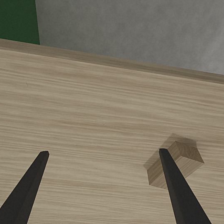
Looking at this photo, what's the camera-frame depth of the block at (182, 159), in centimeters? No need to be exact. 25
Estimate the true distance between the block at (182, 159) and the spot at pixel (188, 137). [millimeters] 37
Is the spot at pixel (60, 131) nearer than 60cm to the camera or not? yes
